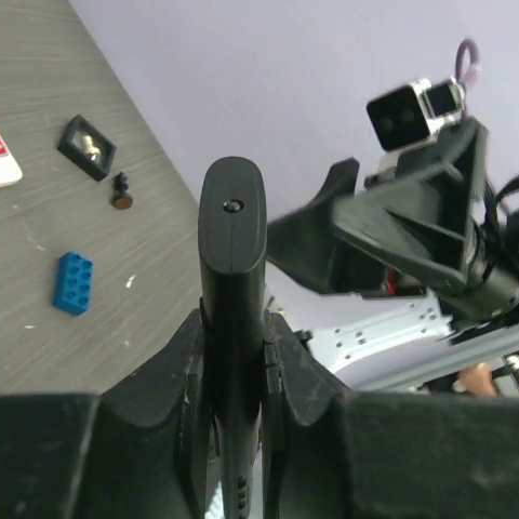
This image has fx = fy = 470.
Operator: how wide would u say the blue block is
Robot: roughly 0.035 metres
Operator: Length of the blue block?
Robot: That's around 0.065 metres.
